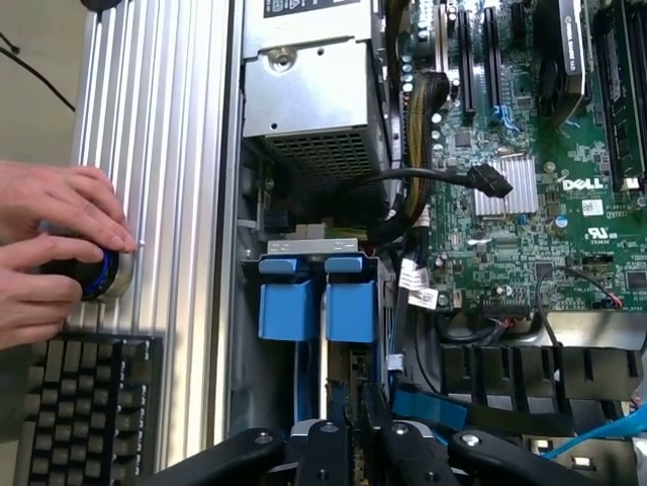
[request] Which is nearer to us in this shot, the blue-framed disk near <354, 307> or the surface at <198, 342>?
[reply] the blue-framed disk near <354, 307>
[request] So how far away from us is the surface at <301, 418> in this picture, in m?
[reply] 0.203 m
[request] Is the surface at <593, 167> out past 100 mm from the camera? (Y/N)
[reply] Y
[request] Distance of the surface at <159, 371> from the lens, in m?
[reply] 0.367 m
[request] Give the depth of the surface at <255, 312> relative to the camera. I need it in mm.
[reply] 207 mm
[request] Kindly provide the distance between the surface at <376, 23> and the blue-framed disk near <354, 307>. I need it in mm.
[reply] 154 mm
